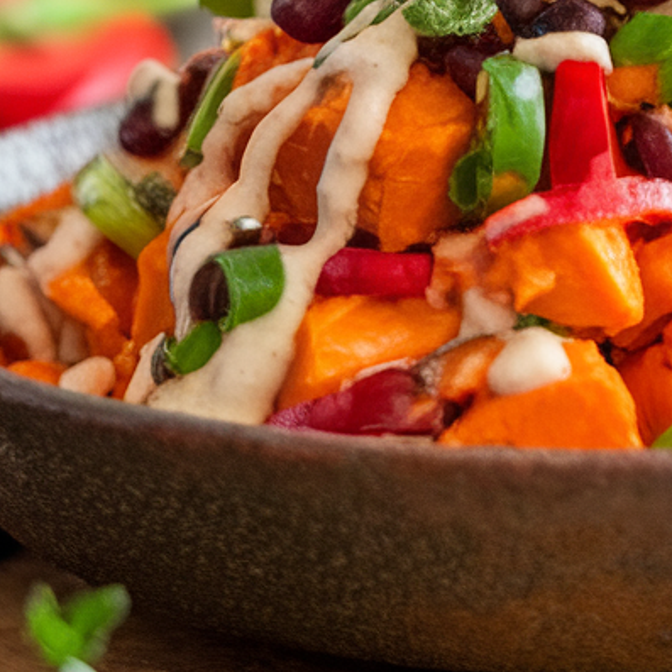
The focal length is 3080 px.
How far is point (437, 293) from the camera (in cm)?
48.9
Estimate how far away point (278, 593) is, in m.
0.47
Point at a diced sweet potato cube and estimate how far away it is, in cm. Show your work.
Location: (556, 410)
Endpoints: (446, 430), (630, 400)
Size in pixels = √((630 − 446)² + (430 − 400)²) = 186 px
Real size ≈ 2.8 cm
Depth = focal length × real size / size in pixels = 3080 × 2.8 / 186 = 46.4 cm
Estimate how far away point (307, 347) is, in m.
0.48
